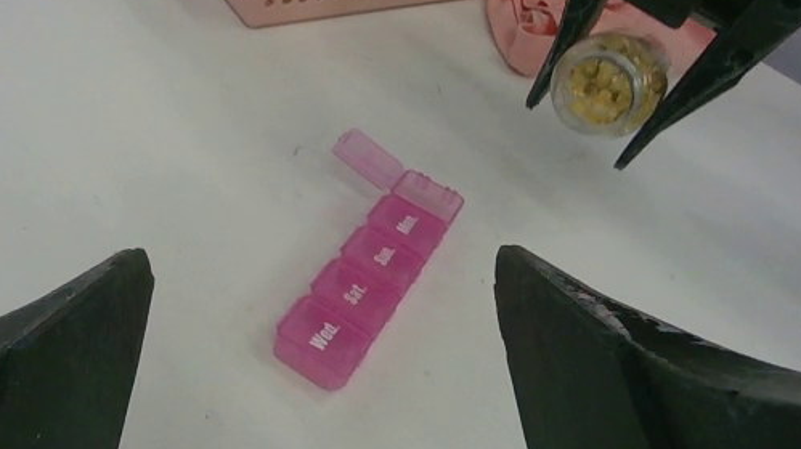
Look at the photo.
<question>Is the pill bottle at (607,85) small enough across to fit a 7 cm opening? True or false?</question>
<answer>True.</answer>
